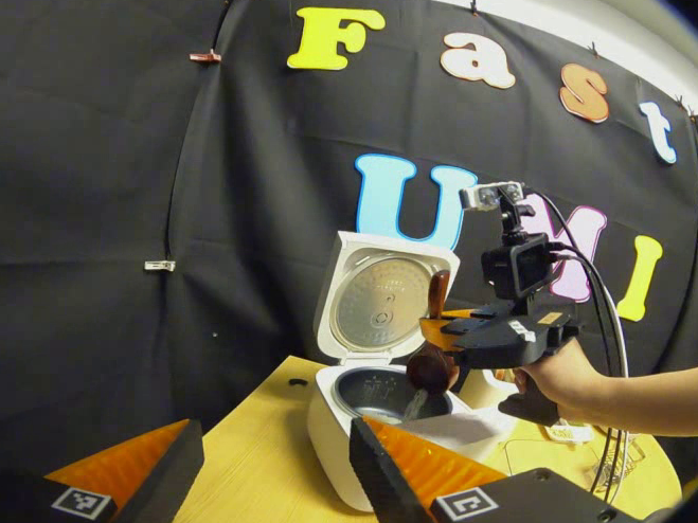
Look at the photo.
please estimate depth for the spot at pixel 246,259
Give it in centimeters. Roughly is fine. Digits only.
93
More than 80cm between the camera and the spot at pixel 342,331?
nope
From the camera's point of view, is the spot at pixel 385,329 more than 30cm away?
yep
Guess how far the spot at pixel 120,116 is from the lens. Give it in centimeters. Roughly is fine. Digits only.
60
